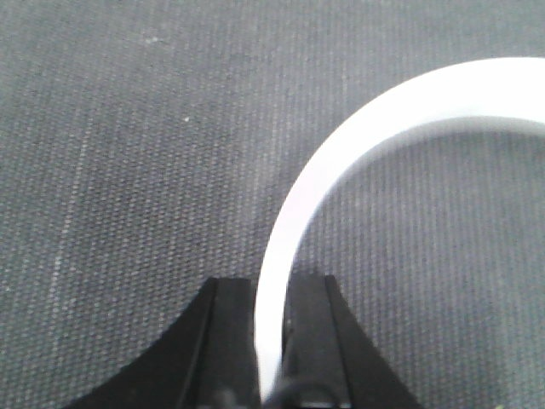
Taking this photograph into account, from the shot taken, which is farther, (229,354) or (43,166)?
(43,166)

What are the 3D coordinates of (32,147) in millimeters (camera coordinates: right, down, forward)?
(-75, -12, 141)

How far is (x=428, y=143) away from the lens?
14.7 centimetres

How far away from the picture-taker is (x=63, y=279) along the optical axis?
12.8 cm

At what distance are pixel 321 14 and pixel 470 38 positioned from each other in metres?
0.058

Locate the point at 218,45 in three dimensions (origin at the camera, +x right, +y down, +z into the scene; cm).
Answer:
(-1.5, -5.1, 15.6)

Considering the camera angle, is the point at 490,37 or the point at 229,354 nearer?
the point at 229,354

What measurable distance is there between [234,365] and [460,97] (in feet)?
0.311

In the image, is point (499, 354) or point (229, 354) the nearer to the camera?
point (229, 354)

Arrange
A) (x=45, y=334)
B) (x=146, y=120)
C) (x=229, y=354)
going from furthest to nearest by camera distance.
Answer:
1. (x=146, y=120)
2. (x=45, y=334)
3. (x=229, y=354)

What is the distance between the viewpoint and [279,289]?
0.108 m

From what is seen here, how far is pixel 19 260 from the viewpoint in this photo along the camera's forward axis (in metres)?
0.130

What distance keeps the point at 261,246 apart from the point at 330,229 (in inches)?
0.90

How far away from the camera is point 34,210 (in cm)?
13.5

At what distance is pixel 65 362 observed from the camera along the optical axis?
0.121m

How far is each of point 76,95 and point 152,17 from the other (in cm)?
4.1

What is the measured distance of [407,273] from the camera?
0.433 feet

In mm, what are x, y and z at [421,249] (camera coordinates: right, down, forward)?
(51, 21, 135)

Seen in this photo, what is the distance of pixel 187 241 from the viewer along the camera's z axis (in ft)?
0.437

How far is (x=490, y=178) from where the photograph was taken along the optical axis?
0.144 meters

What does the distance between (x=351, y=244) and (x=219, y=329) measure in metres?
0.060

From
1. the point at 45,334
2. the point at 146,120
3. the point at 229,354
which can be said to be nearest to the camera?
the point at 229,354

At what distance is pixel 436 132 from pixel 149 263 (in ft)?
0.346
